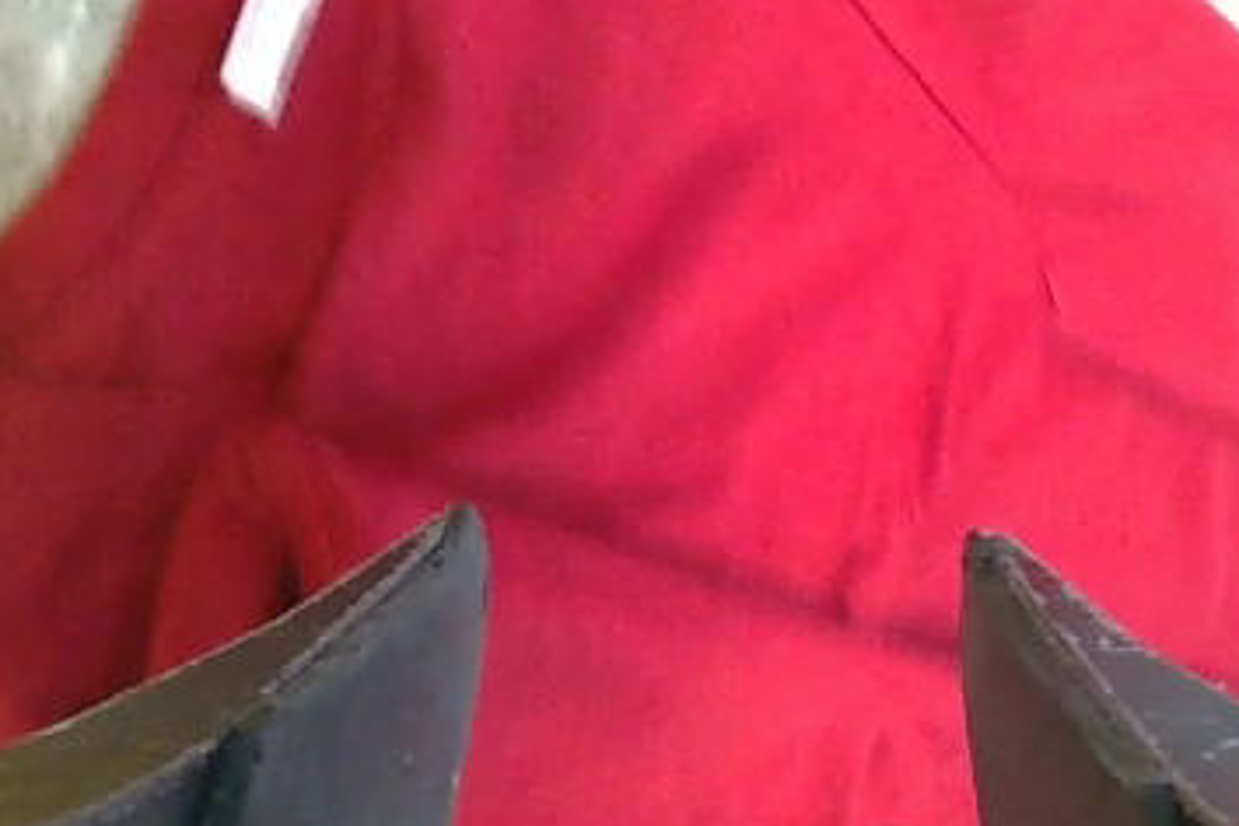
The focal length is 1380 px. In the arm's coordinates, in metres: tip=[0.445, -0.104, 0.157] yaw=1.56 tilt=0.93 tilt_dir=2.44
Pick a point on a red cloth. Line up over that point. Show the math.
Red cloth: pixel (761, 201)
Going straight down, the gripper lands at: (276, 369)
Error right in the image ≈ 0.108 m
Error up in the image ≈ 0.026 m
Image right, in the arm's axes = (cos(yaw), sin(yaw)) = (cos(1.56), sin(1.56)) = (0.011, 1.000)
Image up, in the arm's axes = (-sin(yaw), cos(yaw)) = (-1.000, 0.011)
Move = error right × image right + error up × image up = 0.108 × (0.011, 1.000) + 0.026 × (-1.000, 0.011) = (-0.025, 0.108) m
New position = tip + move = (0.445, -0.104) + (-0.025, 0.108) = (0.420, 0.004) m
Length of the move = √((-0.025)² + 0.108²) = 0.111 m
Already lined up (within 0.02 m)? 0.111 ≥ 0.02, so no
